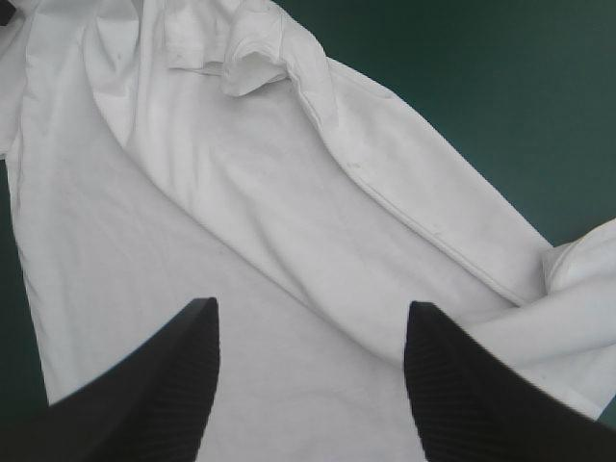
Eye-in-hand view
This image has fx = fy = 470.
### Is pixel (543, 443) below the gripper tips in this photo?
yes

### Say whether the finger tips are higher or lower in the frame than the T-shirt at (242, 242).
lower

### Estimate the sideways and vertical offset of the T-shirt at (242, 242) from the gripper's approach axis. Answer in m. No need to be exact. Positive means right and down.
(-0.05, 0.07)

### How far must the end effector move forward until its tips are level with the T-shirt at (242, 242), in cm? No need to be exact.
22

